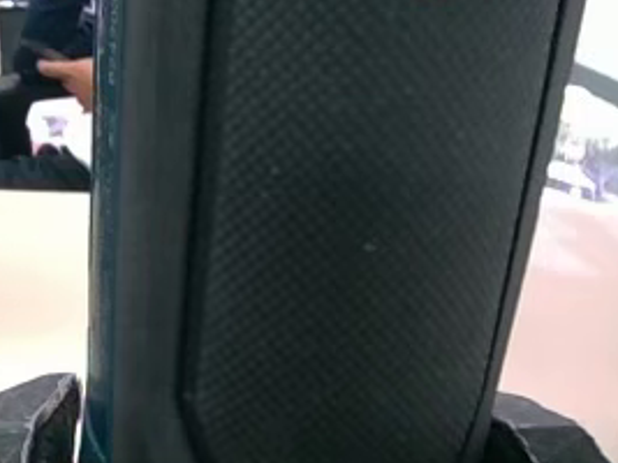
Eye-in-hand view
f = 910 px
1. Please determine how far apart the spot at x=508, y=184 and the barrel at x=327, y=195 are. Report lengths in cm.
1.3
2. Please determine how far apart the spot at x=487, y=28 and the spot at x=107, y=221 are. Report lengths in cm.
2.9
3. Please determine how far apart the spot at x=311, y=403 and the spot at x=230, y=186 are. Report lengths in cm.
1.7
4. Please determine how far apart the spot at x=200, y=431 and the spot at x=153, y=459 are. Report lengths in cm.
0.5
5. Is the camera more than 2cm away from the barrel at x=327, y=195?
yes
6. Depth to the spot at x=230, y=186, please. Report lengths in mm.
61
